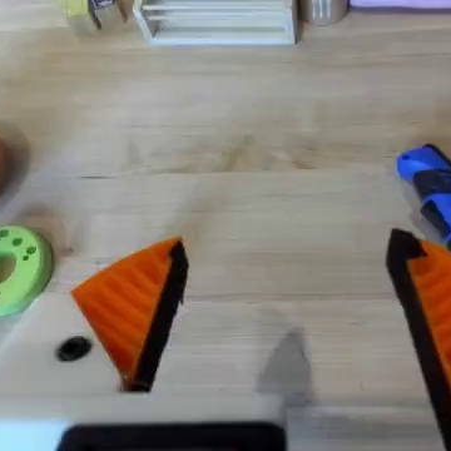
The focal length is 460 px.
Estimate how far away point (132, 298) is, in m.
0.146
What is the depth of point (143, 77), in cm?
55.9
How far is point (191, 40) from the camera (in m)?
0.570
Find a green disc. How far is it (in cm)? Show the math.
Position in the image: (3, 273)
Edges: (2, 227), (2, 315)
Span in the image = 315 − 227 = 88 px
True span ≈ 9.0 cm
Depth = focal length × true span / span in the image = 460 × 9.0 / 88 = 47.0 cm
